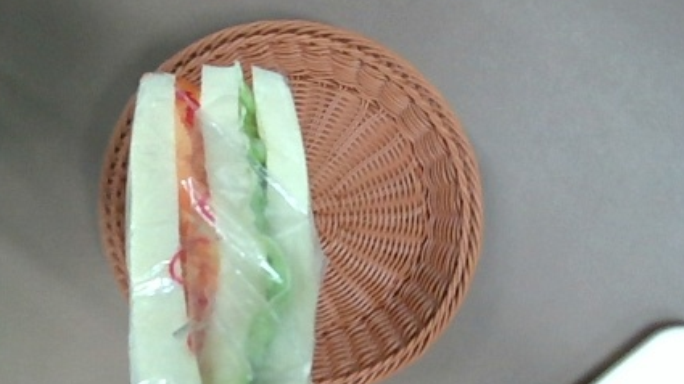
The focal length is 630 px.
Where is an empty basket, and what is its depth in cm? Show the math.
Pixel: (383, 214)
Opposite edges: (275, 22), (427, 344)
Size in the image = √((427 - 275)² + (344 - 22)²) = 356 px
Physical size ≈ 26.7 cm
Distance = focal length × physical size / size in the image = 630 × 26.7 / 356 = 47.2 cm
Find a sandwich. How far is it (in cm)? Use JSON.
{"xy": [218, 278], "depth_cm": 12.3}
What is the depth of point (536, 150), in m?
0.486
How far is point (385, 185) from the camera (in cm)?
49.6
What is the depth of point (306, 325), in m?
0.128
